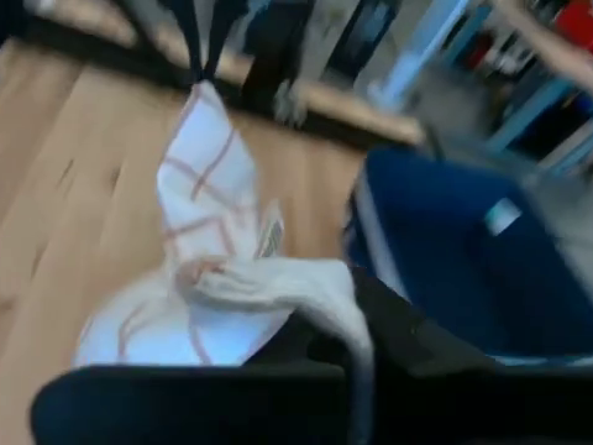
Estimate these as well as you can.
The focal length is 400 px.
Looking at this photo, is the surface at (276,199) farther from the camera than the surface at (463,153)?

No

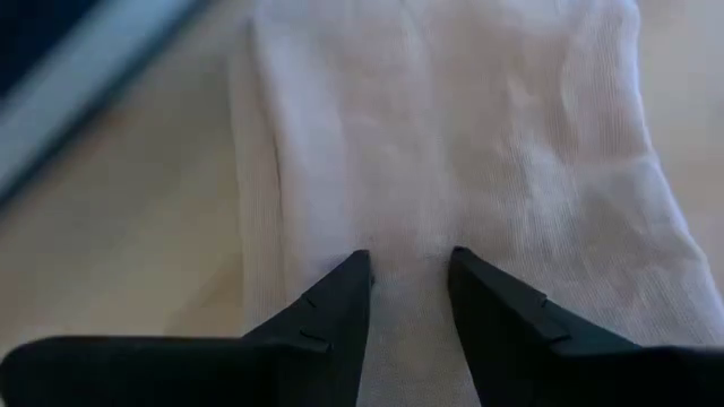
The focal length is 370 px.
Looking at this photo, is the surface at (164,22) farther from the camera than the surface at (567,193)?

Yes

